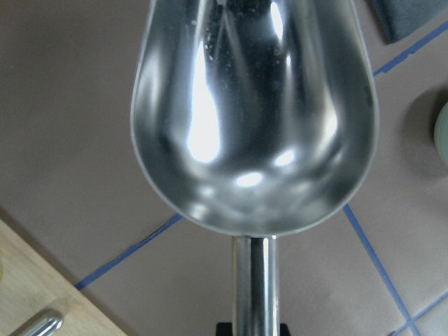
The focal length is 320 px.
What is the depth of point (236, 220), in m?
0.130
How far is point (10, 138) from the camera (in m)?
0.331
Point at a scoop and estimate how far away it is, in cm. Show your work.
Location: (254, 113)
Endpoints: (142, 168), (367, 168)
Size in pixels = 367 − 142 = 225 px
Real size ≈ 10.1 cm
Depth = focal length × real size ÷ size in pixels = 320 × 10.1 ÷ 225 = 14.4 cm
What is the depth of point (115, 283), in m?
0.397
